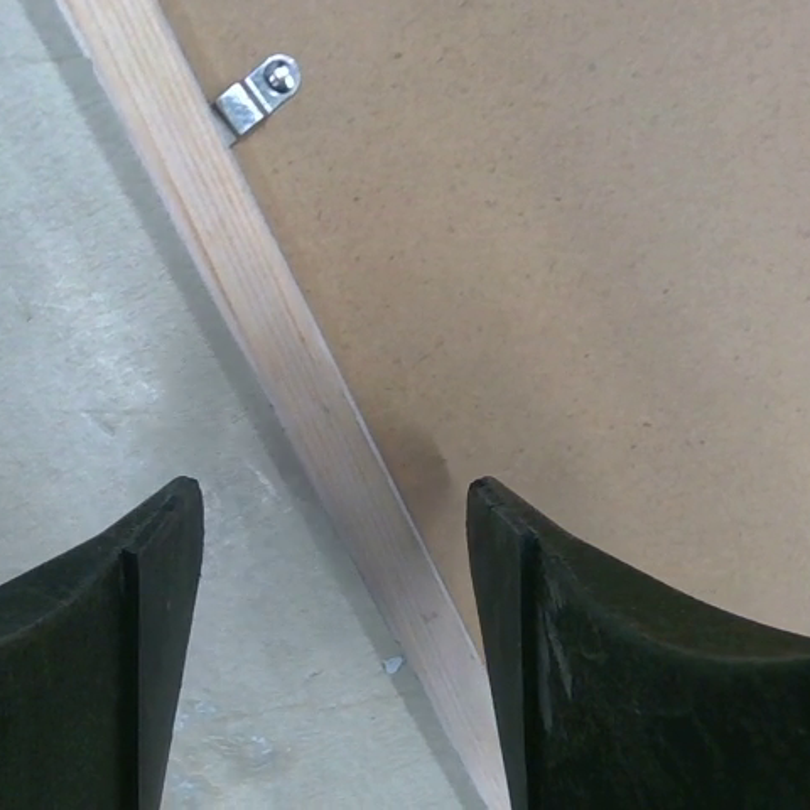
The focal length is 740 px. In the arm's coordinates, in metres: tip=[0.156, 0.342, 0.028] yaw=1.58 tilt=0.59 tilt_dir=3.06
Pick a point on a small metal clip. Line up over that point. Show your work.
Small metal clip: at (262, 91)
Spot straight below the gripper: (332, 472)
Error right in the image ≈ -0.012 m
Error up in the image ≈ 0.076 m
Image right, in the arm's axes = (cos(yaw), sin(yaw)) = (cos(1.58), sin(1.58)) = (-0.009, 1.000)
Image up, in the arm's axes = (-sin(yaw), cos(yaw)) = (-1.000, -0.009)
Move = error right · image right + error up · image up = -0.012 · (-0.009, 1.000) + 0.076 · (-1.000, -0.009) = (-0.076, -0.013) m
New position = tip + move = (0.156, 0.342) + (-0.076, -0.013) = (0.080, 0.329) m
Length of the move = √((-0.076)² + (-0.013)²) = 0.077 m
Lined up before the move (within 0.02 m)? 0.077 ≥ 0.02, so no
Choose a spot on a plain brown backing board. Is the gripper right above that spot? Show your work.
Plain brown backing board: at (653, 218)
Spot straight below the gripper: (332, 472)
Error right in the image ≈ 0.066 m
Error up in the image ≈ 0.053 m
Image right, in the arm's axes = (cos(yaw), sin(yaw)) = (cos(1.58), sin(1.58)) = (-0.009, 1.000)
Image up, in the arm's axes = (-sin(yaw), cos(yaw)) = (-1.000, -0.009)
Move = error right · image right + error up · image up = 0.066 · (-0.009, 1.000) + 0.053 · (-1.000, -0.009) = (-0.054, 0.066) m
New position = tip + move = (0.156, 0.342) + (-0.054, 0.066) = (0.102, 0.408) m
Length of the move = √((-0.054)² + 0.066²) = 0.085 m
Lined up (within 0.02 m)? 0.085 ≥ 0.02, so no
